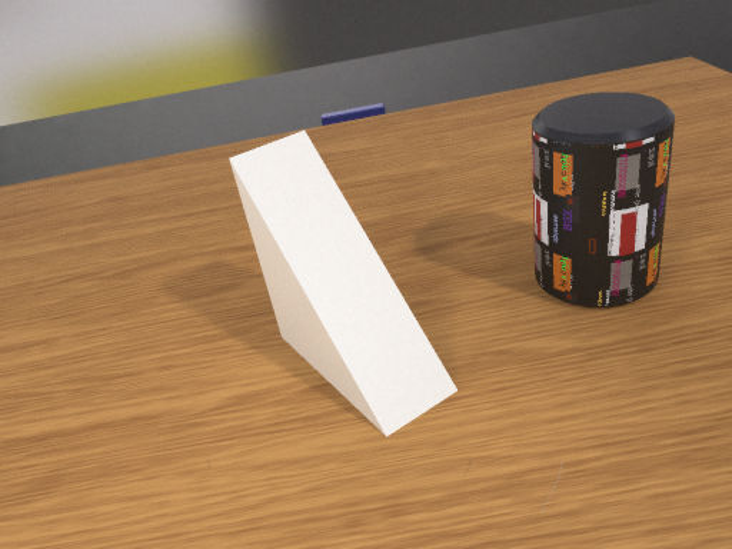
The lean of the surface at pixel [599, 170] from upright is 0 deg.
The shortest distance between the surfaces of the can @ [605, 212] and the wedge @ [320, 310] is 3.7 inches.
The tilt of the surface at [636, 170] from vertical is 0 deg.
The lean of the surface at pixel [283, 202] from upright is 43 deg.
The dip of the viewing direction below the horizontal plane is 32 deg.
